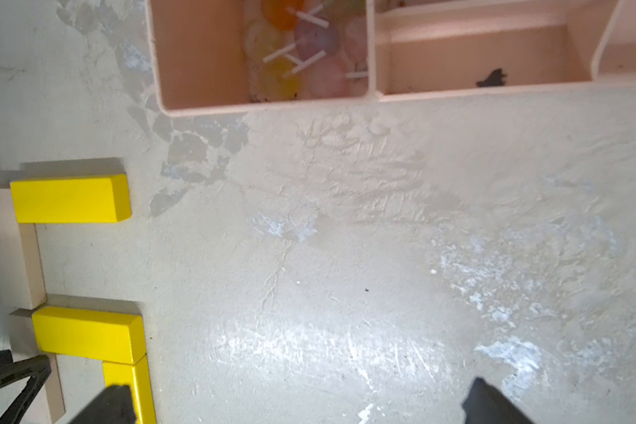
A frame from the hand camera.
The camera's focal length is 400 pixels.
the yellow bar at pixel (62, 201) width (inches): 1.2
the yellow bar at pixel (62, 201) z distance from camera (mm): 283
